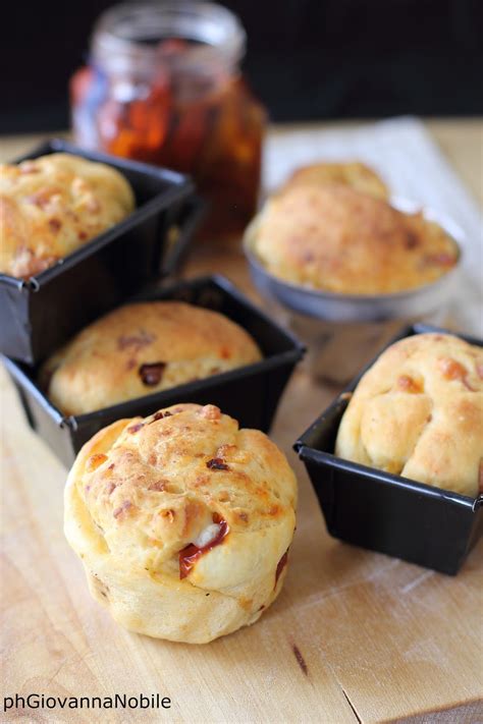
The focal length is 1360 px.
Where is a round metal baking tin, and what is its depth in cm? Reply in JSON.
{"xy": [358, 301], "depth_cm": 58.7}
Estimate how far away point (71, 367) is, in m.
0.542
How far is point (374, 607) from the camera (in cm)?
50.4
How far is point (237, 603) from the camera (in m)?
0.475
